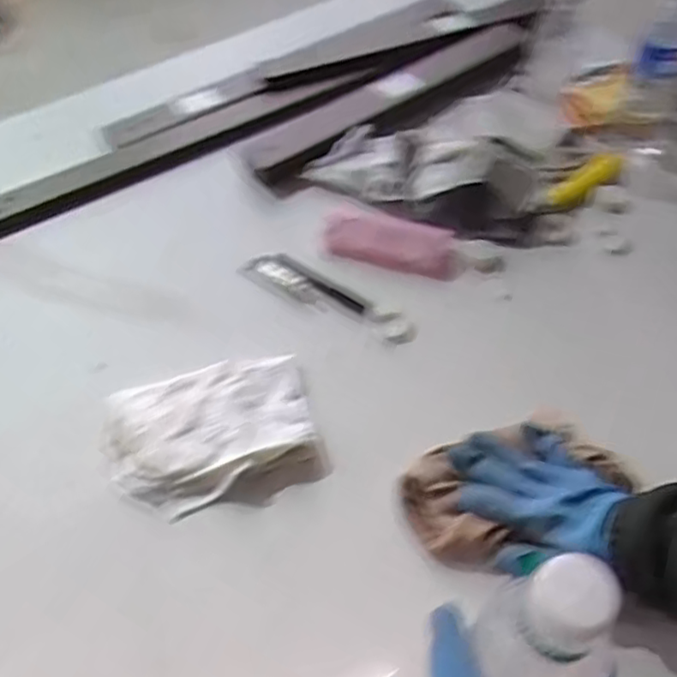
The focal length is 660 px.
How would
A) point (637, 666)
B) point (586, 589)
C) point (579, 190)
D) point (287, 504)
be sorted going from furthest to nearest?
point (579, 190), point (287, 504), point (637, 666), point (586, 589)

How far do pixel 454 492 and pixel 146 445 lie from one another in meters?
0.30

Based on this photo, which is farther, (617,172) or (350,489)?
(617,172)

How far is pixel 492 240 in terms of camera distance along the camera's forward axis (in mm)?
833

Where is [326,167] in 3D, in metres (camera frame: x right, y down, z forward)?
(-0.016, -0.232, 0.895)

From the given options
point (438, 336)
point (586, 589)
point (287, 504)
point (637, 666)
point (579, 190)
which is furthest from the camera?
point (579, 190)

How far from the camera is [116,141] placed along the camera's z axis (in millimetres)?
970

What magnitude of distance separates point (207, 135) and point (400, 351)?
66.6 cm

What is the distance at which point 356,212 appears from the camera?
0.85 meters

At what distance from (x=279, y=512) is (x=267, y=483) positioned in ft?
0.10

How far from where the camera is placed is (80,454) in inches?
25.47

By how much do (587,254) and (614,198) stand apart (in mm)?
111

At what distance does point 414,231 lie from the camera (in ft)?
2.71

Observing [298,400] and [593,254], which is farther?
[593,254]

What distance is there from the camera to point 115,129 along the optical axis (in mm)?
963

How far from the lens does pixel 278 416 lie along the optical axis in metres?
0.66

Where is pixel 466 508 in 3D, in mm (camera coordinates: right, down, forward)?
(114, 152, 589)

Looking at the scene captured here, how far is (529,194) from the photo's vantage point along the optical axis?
0.86 metres

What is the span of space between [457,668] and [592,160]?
79.4 cm

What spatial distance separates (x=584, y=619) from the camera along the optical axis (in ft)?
1.06

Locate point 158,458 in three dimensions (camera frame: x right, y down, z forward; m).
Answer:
(-0.175, 0.117, 0.644)

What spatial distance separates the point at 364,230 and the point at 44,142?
59.0 centimetres

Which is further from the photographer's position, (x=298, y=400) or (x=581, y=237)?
(x=581, y=237)
